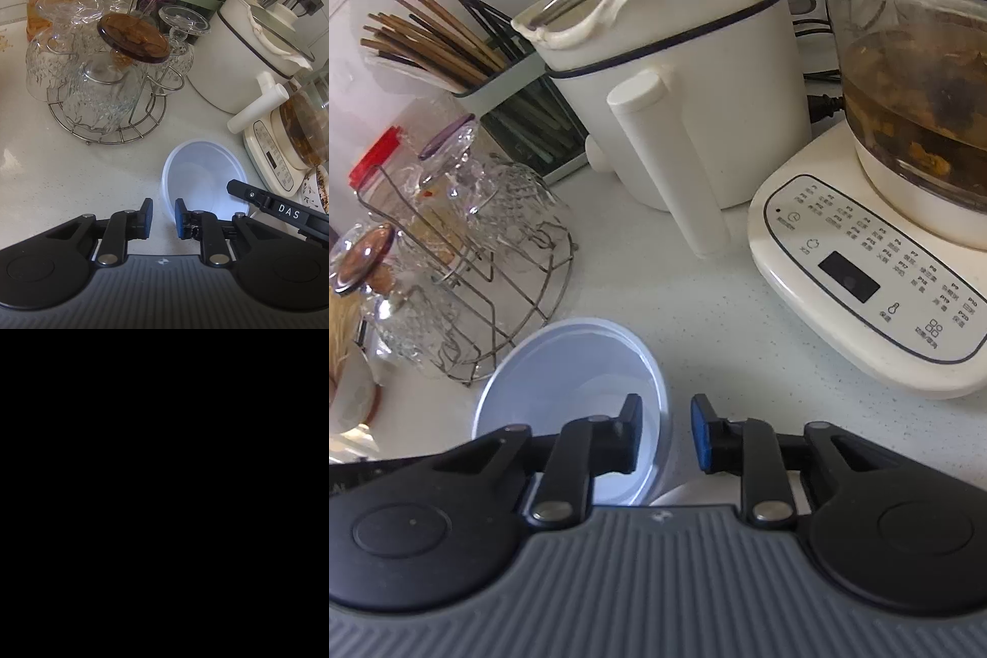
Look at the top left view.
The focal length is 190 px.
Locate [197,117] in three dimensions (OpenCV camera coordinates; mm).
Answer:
(53, -74, 292)

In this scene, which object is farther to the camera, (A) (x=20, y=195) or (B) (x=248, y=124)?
(B) (x=248, y=124)

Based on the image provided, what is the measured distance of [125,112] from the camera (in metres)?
0.168

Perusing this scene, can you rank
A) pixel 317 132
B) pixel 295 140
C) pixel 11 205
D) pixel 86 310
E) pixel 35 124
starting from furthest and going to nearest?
pixel 295 140, pixel 317 132, pixel 35 124, pixel 11 205, pixel 86 310

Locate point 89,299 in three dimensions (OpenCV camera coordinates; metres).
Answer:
(-0.021, 0.038, 0.040)

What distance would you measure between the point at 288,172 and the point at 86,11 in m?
0.378

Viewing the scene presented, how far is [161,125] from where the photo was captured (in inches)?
10.14

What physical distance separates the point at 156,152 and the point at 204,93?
0.145 meters

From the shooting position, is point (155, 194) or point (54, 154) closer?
point (54, 154)

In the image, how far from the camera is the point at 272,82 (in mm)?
210

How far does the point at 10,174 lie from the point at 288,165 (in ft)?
1.412

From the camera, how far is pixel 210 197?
225mm

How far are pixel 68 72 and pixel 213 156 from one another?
0.582 feet

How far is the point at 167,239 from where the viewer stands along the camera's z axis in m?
0.208

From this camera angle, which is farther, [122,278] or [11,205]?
[11,205]

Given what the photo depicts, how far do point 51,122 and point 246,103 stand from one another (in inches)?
11.45

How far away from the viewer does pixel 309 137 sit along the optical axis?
255 mm

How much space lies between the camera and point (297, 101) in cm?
26.5

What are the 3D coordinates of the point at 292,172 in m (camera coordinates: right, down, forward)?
(0.247, 0.018, 0.305)

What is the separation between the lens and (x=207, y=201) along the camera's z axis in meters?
0.223

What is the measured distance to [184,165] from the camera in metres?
0.219

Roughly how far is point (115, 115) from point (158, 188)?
0.103 meters

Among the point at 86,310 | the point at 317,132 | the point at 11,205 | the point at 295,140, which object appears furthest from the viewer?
the point at 295,140
